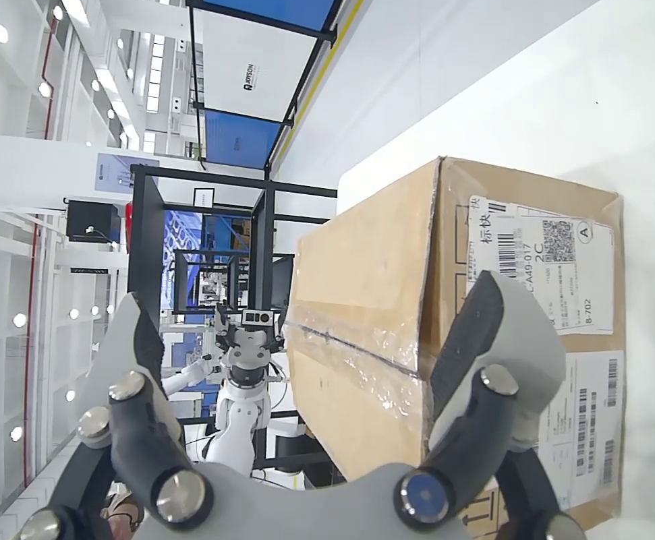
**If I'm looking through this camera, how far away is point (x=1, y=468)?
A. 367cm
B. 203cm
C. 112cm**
A

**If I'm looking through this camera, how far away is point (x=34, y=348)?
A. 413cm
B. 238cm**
A

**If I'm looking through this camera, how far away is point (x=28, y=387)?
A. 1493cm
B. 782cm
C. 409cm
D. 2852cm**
C

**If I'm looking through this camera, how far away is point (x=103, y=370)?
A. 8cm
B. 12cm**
A

